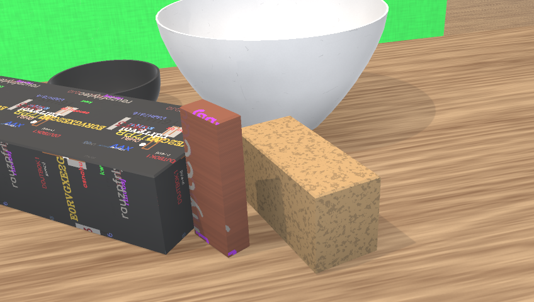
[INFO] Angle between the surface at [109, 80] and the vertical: 20 deg
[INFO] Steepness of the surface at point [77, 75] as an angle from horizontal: 85 deg
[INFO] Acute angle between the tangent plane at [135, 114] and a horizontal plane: 0 deg
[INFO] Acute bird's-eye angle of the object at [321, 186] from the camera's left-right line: 63 deg
